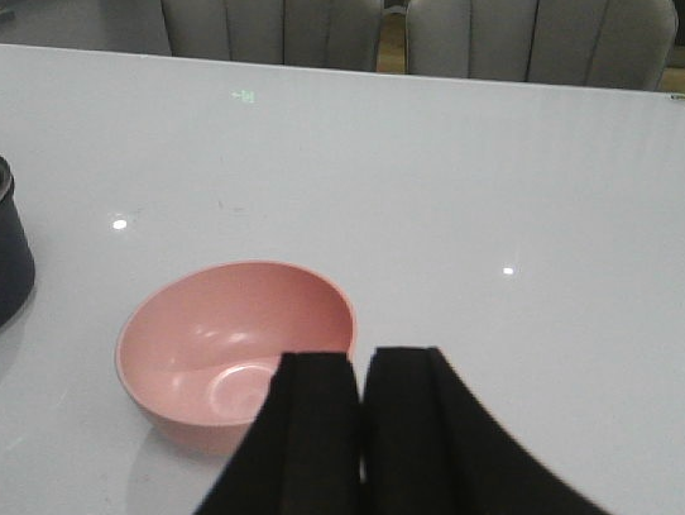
<question>The spot at (73,304) and the spot at (86,385): which one is nearer to the camera?</question>
<answer>spot at (86,385)</answer>
<question>the depth at the spot at (333,254)? Answer in inches. Leave out the unit.</question>
<answer>20.3</answer>
<question>Which is nearer in depth, the spot at (485,65) or the spot at (10,486)?</question>
<answer>spot at (10,486)</answer>
